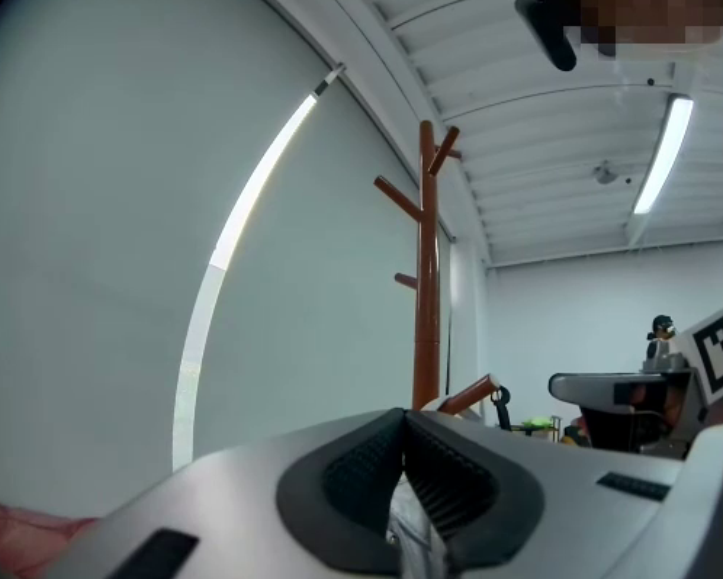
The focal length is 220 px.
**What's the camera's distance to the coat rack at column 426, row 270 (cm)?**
28.4 centimeters.

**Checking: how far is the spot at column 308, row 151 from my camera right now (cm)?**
74.1 centimeters.

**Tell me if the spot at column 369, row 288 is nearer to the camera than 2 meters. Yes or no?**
Yes.

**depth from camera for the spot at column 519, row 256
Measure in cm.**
243.3 centimeters.

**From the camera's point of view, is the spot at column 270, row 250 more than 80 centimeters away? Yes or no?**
No.

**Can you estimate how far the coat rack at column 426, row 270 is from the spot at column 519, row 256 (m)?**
2.952 meters.

